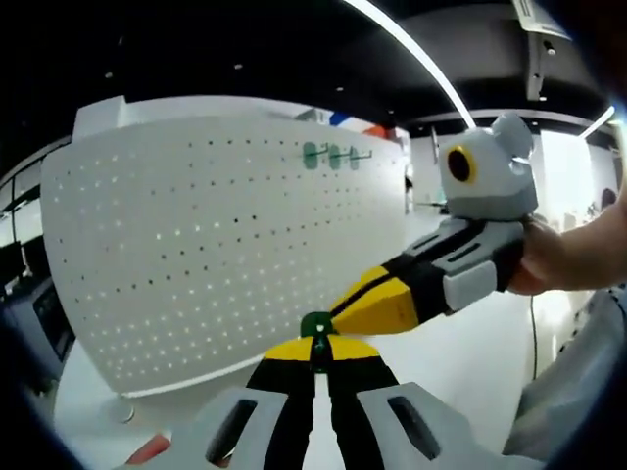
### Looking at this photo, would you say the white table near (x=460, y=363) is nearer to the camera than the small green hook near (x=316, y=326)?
No.

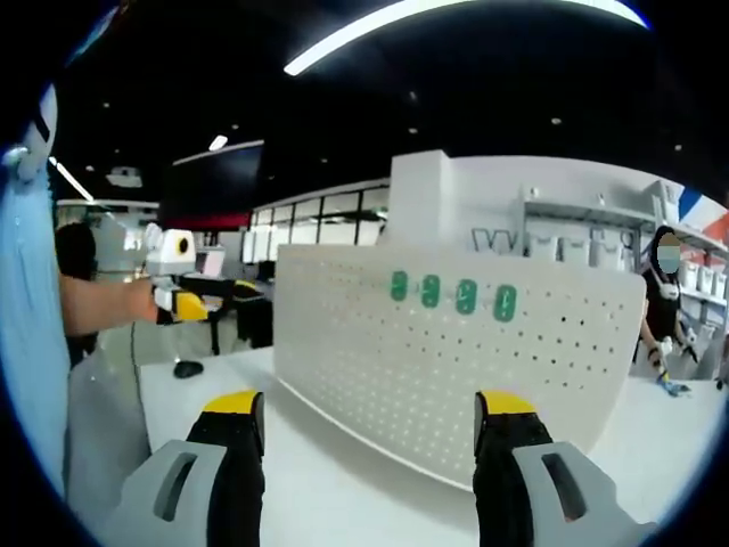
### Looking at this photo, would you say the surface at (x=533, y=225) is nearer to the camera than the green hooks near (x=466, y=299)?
No.

